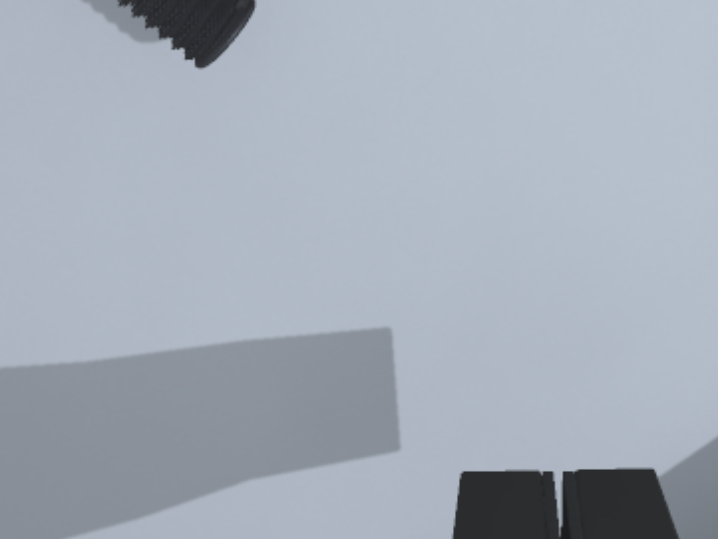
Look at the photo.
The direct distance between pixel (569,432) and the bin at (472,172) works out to 43 millimetres.
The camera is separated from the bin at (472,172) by 148 millimetres.
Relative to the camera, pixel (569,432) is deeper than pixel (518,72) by 27 millimetres.
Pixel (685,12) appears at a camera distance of 140 millimetres.
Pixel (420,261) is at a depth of 154 millimetres.
